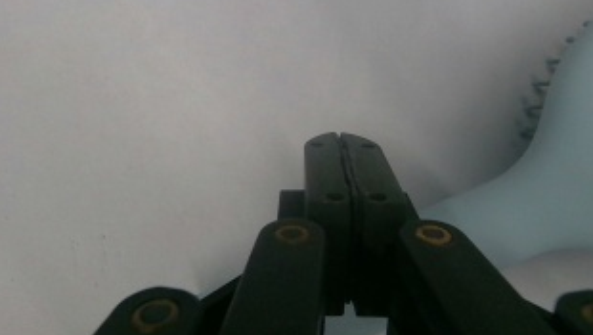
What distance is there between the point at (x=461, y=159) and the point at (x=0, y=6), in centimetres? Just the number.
16.3
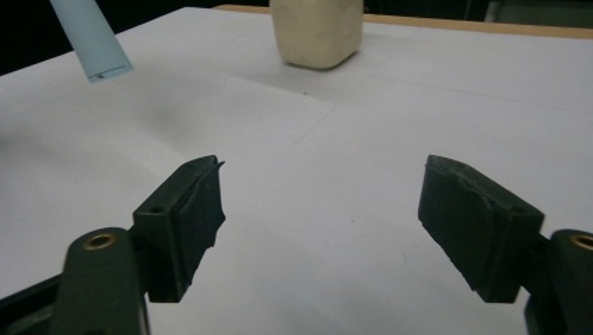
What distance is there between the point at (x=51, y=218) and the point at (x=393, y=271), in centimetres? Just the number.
23.3
